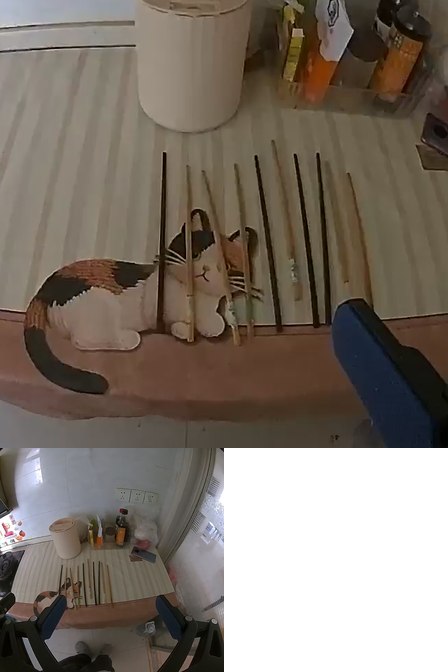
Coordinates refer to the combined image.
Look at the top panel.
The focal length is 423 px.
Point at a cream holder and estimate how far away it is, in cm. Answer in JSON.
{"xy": [193, 46], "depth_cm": 45.5}
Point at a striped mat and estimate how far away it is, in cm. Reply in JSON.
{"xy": [30, 179], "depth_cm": 53.9}
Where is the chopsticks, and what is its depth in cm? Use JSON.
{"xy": [264, 241], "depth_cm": 48.9}
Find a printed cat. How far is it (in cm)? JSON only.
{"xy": [133, 296], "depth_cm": 45.7}
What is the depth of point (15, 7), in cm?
62.2
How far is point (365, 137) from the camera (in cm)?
57.2
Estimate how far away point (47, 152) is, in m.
0.561
